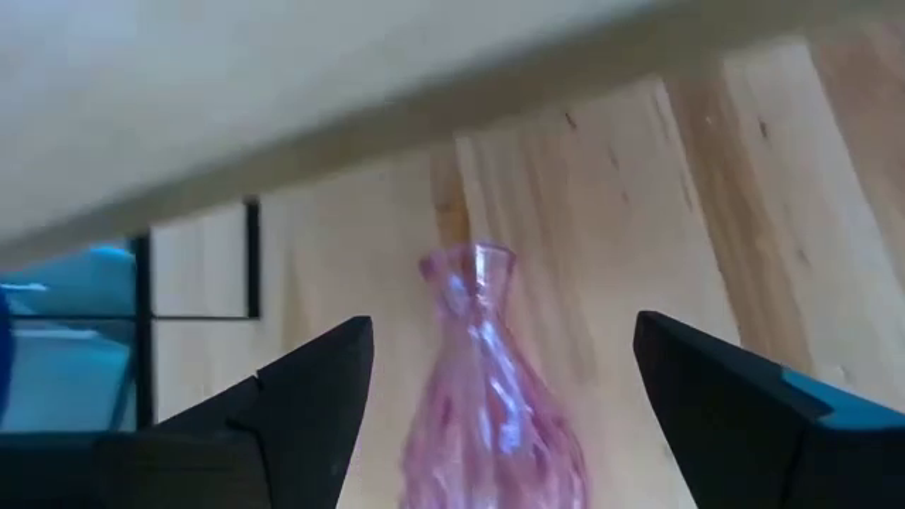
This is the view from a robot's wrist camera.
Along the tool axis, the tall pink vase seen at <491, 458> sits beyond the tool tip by 0.042 meters.
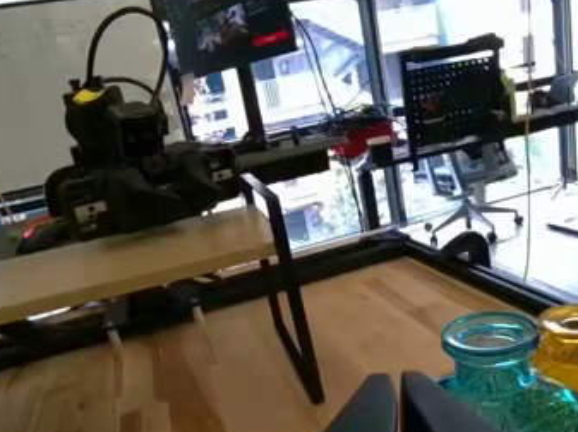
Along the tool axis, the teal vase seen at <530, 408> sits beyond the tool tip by 0.127 meters.
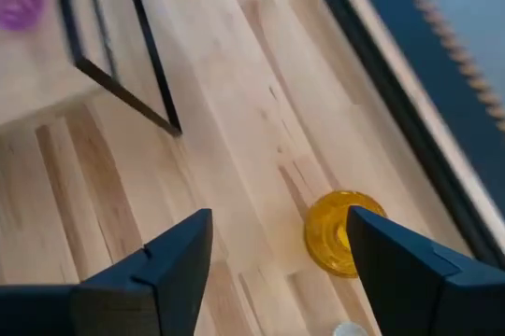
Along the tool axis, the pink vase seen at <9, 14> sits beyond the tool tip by 0.148 meters.
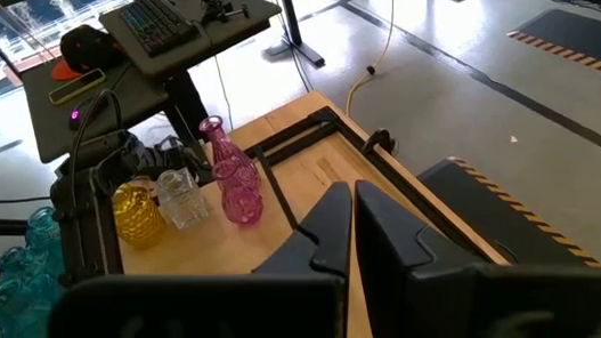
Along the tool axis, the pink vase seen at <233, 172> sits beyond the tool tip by 0.355 meters.
